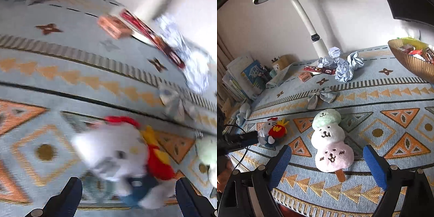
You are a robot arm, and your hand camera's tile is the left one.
Input: At what distance from the camera does the white kitty plush at pixel (118, 156) appear? Measure in cm.
Output: Roughly 11.6 cm
Input: Determine whether the surface at (107, 8) is positioned farther from the camera than the patterned tablecloth at pixel (20, 69).
Output: Yes
Input: Range to the surface at (90, 86)? Measure in cm.
Output: Roughly 19.1 cm
